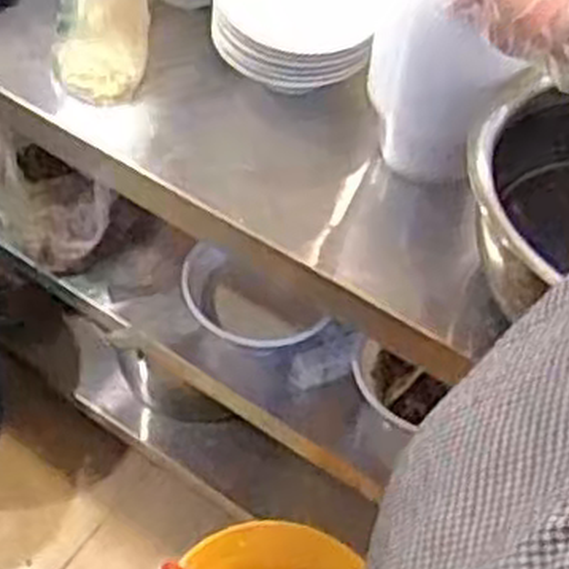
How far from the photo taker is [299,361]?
116.8 centimetres

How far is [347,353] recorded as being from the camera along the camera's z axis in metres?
1.158

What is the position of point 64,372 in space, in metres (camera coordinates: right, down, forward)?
(-0.352, 0.142, 1.579)

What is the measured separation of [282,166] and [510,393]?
713mm

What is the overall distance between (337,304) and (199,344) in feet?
1.086

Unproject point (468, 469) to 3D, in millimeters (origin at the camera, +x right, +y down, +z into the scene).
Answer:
(57, 59, 318)

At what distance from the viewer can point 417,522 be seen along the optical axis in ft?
1.051

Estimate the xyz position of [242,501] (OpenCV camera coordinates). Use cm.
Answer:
(-6.3, 32.6, 148.7)

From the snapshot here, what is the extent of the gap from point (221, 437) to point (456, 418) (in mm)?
1165

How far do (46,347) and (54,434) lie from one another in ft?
0.472

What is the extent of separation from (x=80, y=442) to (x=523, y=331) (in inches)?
51.98

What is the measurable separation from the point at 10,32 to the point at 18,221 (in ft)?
0.822

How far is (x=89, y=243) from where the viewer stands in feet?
3.942

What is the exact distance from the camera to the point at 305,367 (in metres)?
1.171

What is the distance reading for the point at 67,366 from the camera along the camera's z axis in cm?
159.1

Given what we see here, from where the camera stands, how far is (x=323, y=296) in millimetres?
943

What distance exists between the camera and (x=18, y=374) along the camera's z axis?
1614 millimetres

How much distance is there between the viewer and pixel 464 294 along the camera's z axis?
0.946 m
